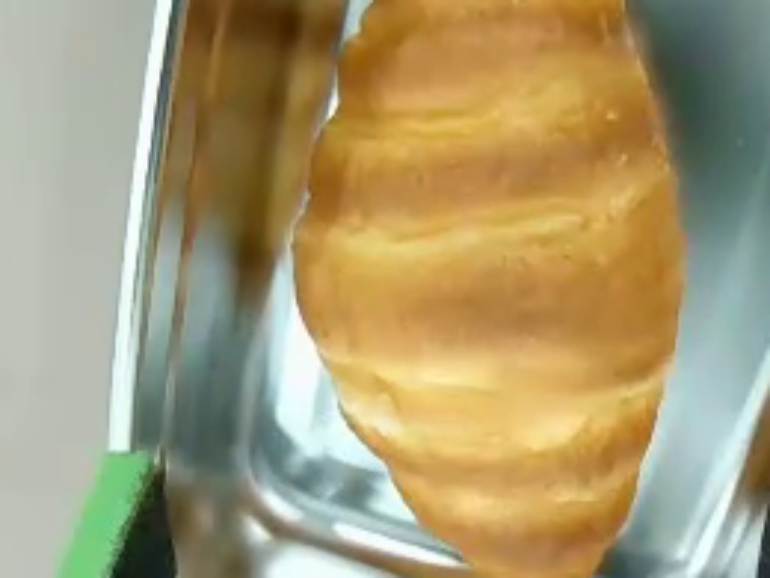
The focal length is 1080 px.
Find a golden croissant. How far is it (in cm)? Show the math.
Pixel: (493, 203)
Edge pixels: (309, 175), (681, 260)
Size in pixels = √((681 − 309)² + (260 − 175)²) = 382 px
Actual size ≈ 6.4 cm
Distance from the camera = focal length × actual size / size in pixels = 1080 × 6.4 / 382 = 18.1 cm
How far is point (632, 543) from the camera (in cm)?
22.3
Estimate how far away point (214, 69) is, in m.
0.17
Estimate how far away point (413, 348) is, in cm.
17.3
